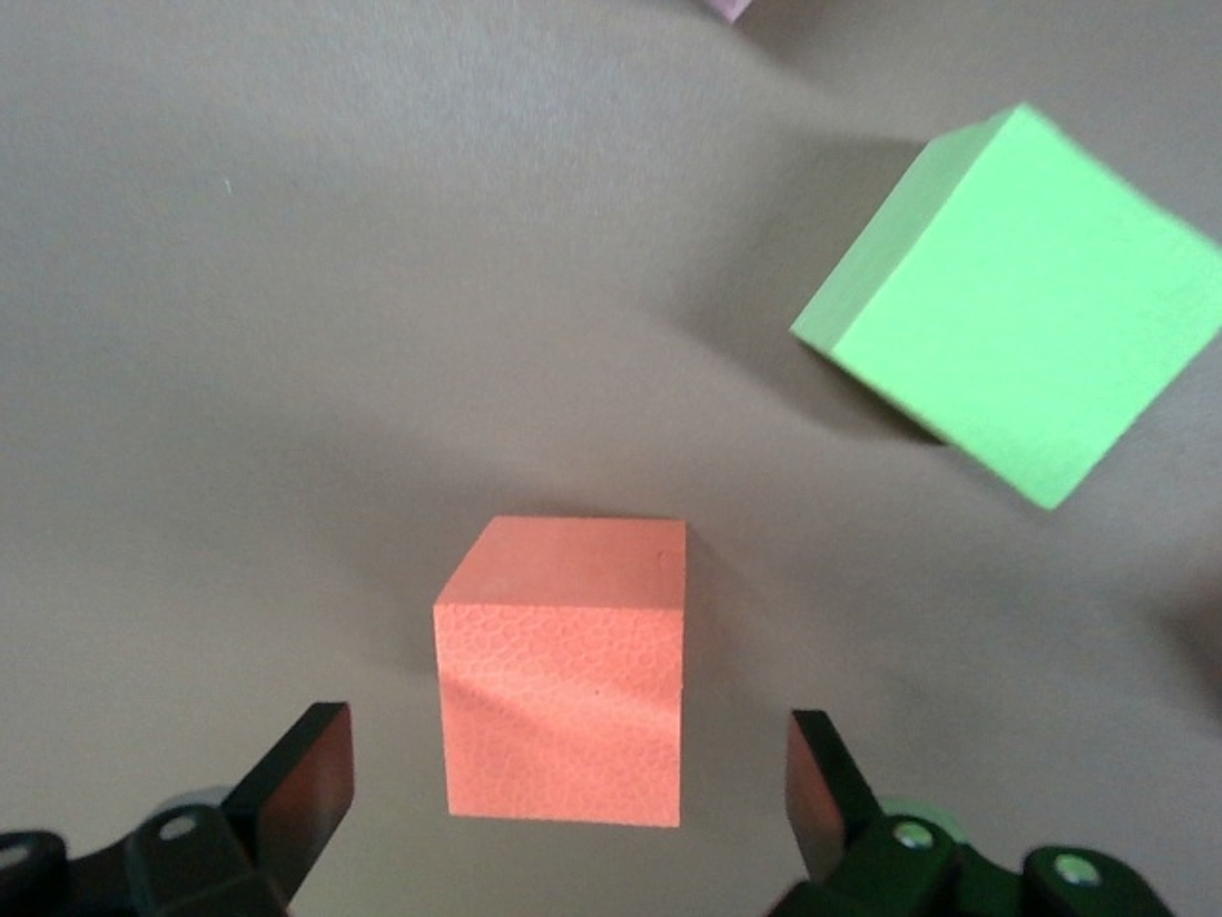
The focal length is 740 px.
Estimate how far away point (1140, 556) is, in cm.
21.8
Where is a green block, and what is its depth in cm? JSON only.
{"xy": [1016, 297], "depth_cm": 14.7}
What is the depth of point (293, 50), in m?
0.203
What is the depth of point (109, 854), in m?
0.106
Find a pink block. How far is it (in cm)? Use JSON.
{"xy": [558, 616], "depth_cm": 17.1}
